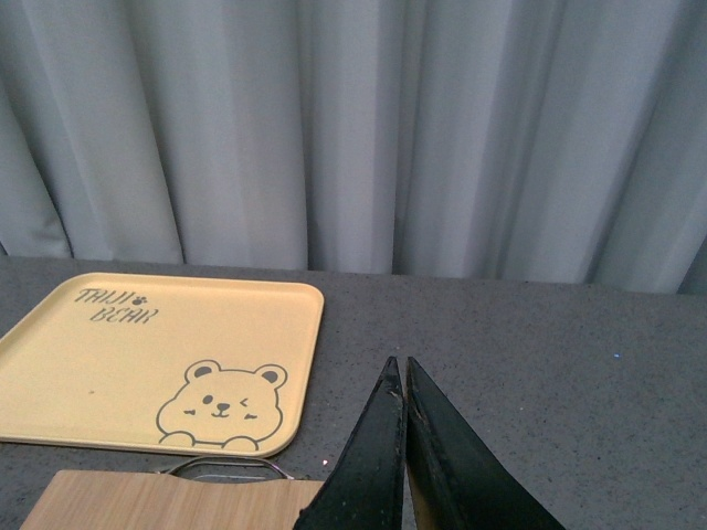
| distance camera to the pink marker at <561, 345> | Not in frame. |
| front-most of point <328, 285>, point <97, 422> | Point <97, 422>. |
| bamboo cutting board in view | Yes. |
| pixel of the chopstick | Not in frame. |
| the metal handle camera depth | 32.5 cm. |
| distance camera to the yellow bear-print tray at <144, 366> | 41.5 cm. |
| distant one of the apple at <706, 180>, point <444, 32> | No apple visible. |
